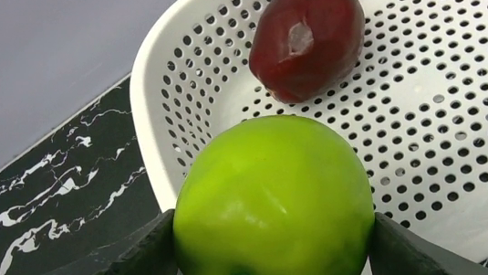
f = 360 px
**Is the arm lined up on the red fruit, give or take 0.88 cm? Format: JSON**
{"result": false}

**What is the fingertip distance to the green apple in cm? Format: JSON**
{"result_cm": 4.4}

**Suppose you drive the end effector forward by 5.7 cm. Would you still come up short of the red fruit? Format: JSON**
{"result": true}

